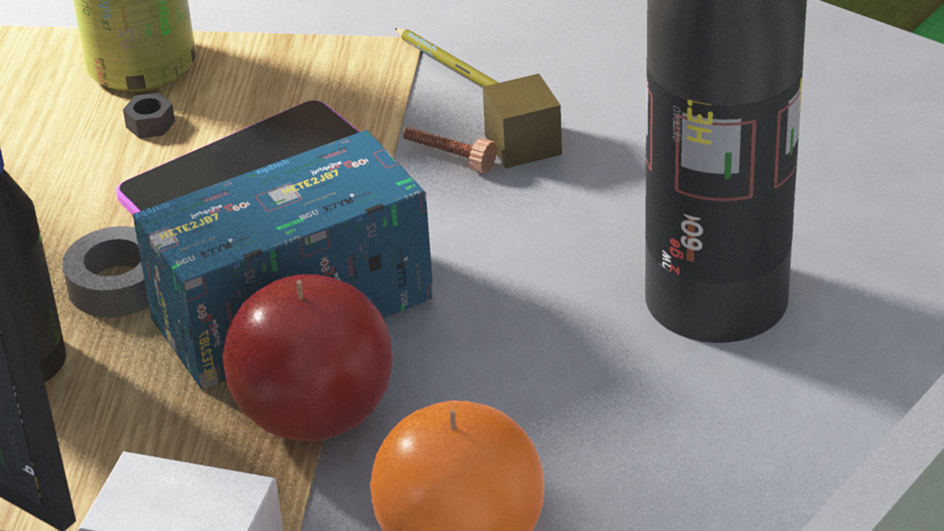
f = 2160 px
- Of the nut seen at column 149, row 115 and the box seen at column 282, row 235, which sits deeper in the scene?
- the nut
- In this picture, how far from the camera is the point at column 674, row 230?
- 108.6cm
- Find the depth of the point at column 782, row 192.
- 107.5cm
- Depth estimate for the bolt seen at column 475, row 153, please.
- 123.3cm
- Along the viewing direction, how far away is the point at column 718, row 262?
- 108.7cm
- Estimate the distance from the camera to the point at column 335, row 449.
- 107.2cm
- Need depth of the point at column 750, row 263 from the camera.
- 109.0cm
